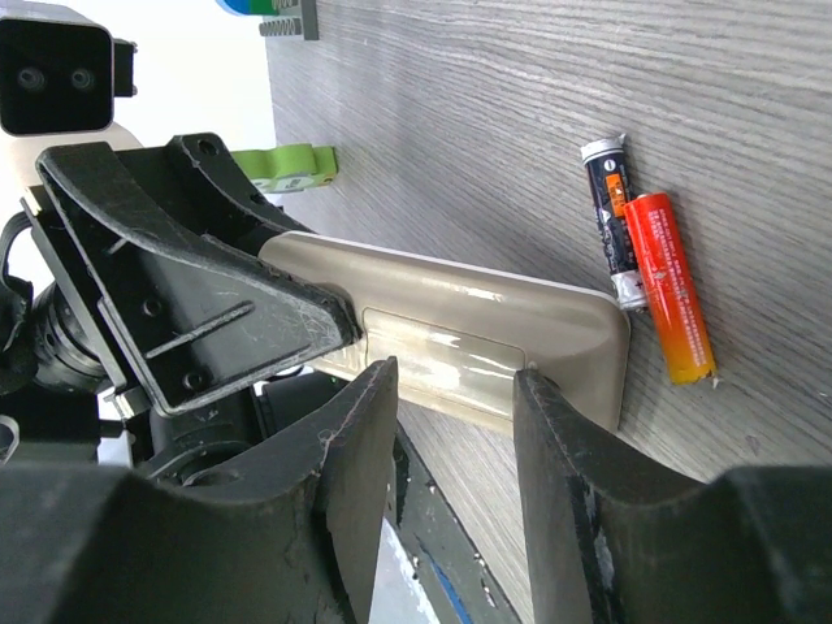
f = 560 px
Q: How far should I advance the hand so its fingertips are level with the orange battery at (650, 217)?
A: 1.4 cm
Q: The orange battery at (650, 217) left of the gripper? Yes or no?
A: no
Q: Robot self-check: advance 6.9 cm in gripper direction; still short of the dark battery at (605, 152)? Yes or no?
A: no
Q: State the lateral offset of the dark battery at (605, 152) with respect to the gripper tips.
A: right 3.7 cm
